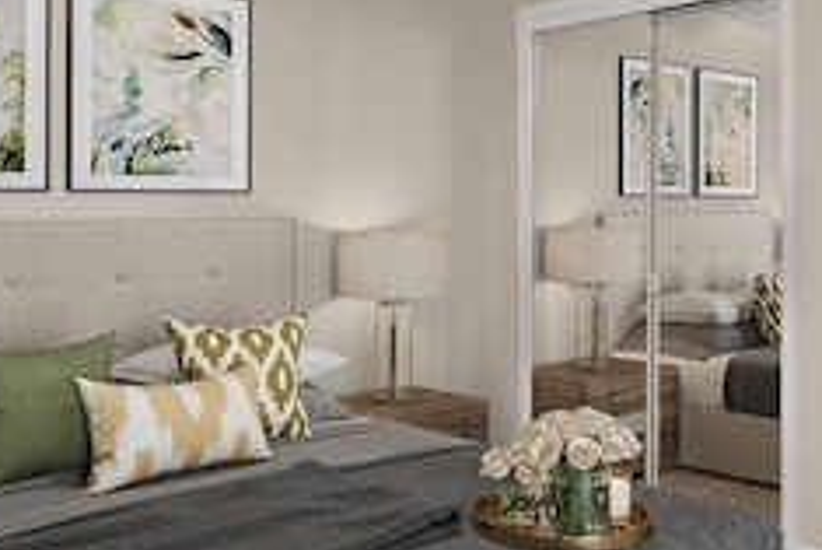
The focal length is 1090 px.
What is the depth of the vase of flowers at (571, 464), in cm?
250.4
